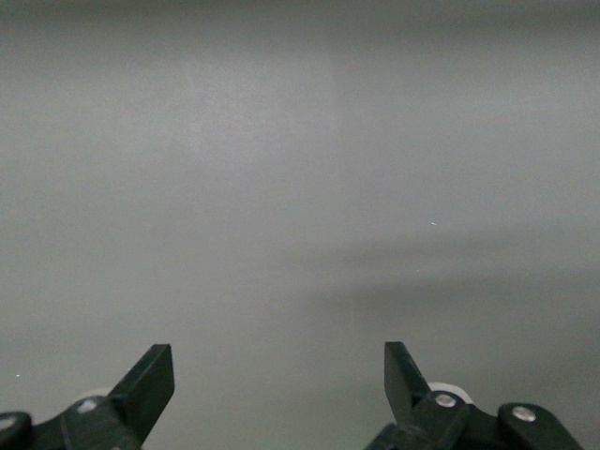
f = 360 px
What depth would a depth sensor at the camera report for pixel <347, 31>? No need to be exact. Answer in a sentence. I'd estimate 52 centimeters.
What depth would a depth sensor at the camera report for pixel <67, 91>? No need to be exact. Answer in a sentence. I'd estimate 53 centimeters.
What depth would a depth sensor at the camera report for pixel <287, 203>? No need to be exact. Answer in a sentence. I'd estimate 56 centimeters.
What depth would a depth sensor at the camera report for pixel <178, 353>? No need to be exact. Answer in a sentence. I'd estimate 60 centimeters.
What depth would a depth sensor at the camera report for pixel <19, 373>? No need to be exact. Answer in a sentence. I'd estimate 60 centimeters.
